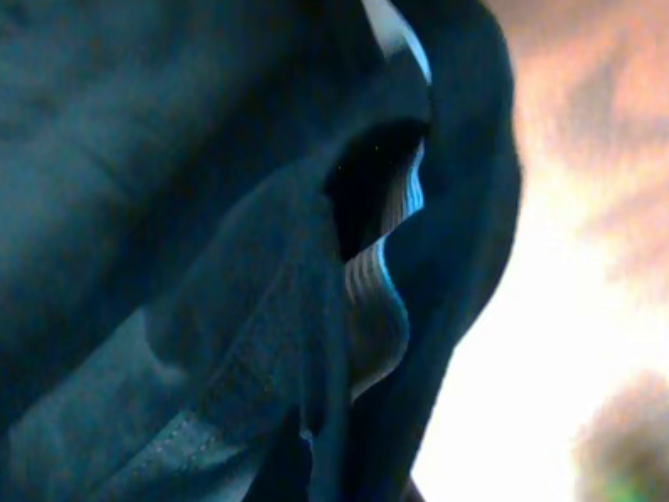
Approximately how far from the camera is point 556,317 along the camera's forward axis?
225 millimetres

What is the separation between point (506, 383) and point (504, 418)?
0.66 inches

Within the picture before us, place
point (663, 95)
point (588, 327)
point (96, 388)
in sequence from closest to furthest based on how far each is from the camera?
point (663, 95) < point (588, 327) < point (96, 388)

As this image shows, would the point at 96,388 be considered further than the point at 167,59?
Yes

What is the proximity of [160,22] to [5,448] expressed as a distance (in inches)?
8.47

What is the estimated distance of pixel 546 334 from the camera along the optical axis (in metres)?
0.227

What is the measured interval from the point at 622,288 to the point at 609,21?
4.02 inches

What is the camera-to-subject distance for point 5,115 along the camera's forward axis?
9.17 inches

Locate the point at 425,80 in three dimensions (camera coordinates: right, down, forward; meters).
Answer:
(0.035, -0.066, 0.209)

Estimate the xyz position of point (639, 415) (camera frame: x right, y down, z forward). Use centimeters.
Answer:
(12.7, 6.9, 23.0)

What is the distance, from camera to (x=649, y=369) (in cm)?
22.5

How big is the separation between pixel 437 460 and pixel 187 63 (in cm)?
20.3

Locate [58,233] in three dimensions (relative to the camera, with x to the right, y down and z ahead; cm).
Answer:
(-12.2, -0.8, 23.9)

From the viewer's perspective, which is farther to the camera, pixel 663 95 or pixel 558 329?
pixel 558 329

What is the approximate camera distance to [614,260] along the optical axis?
216mm

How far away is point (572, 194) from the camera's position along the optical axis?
21.2 cm

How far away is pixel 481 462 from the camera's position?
0.245m

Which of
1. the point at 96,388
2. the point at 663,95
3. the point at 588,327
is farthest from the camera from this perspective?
the point at 96,388

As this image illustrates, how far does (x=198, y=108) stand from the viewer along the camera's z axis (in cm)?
22.3

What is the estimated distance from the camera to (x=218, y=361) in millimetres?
238

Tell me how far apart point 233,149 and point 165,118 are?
0.030 meters

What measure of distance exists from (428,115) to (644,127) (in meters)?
0.080

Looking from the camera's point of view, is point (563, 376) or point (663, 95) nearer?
point (663, 95)
